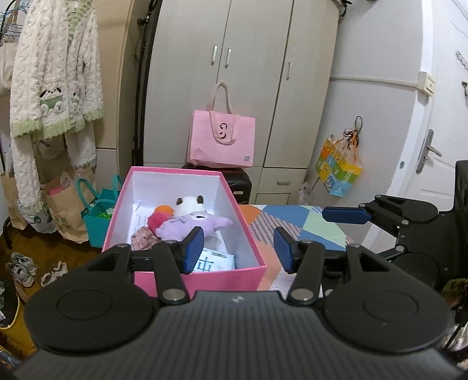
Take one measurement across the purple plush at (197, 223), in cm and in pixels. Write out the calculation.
True size ~ 11.7 cm
Edges: (154, 232), (229, 218)
Size in the image = sqrt((229 - 154)**2 + (232 - 218)**2) = 76 px
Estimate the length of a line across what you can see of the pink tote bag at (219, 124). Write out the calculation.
True size ~ 31.3 cm
Edges: (192, 122), (255, 128)
Size in the image = sqrt((255 - 192)**2 + (128 - 122)**2) = 63 px
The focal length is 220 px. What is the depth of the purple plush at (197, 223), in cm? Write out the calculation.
Distance = focal length * true size / size in the image = 220 * 11.7 / 76 = 33.9 cm
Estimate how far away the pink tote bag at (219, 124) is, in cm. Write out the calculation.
Distance = focal length * true size / size in the image = 220 * 31.3 / 63 = 109.3 cm
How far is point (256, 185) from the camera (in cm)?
135.8
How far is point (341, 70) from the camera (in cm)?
110.3
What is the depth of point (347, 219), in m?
0.207
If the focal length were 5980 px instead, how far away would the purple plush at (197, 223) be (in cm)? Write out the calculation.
Distance = focal length * true size / size in the image = 5980 * 11.7 / 76 = 920.6 cm
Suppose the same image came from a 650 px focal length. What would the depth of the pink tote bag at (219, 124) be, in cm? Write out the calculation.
Distance = focal length * true size / size in the image = 650 * 31.3 / 63 = 322.9 cm
